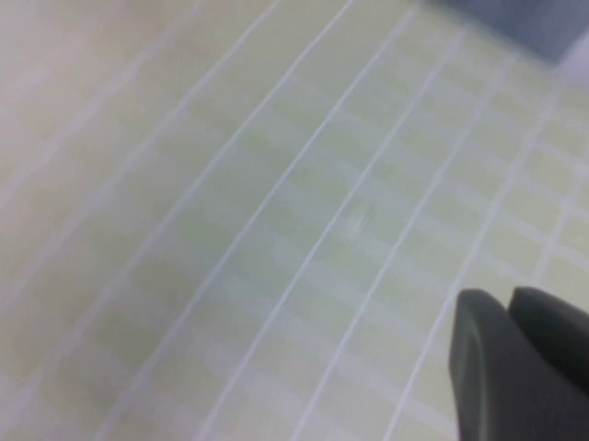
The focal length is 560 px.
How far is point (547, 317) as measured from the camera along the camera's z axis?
10.2 centimetres

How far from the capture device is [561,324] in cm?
9.9

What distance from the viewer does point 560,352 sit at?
9.2 cm

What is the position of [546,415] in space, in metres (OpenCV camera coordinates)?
(0.032, 0.023, 0.070)

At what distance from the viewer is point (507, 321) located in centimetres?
10.0

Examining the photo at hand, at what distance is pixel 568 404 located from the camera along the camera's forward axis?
7.3cm

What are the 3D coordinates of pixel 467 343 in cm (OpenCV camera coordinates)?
(3.4, 2.1, 10.8)

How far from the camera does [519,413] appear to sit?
2.79 inches

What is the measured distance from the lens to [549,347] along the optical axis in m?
0.093

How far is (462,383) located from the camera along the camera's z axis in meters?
0.112

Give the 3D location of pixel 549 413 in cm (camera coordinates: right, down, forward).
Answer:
(3.2, 2.3, 7.1)

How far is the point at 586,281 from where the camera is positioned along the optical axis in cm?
44.8
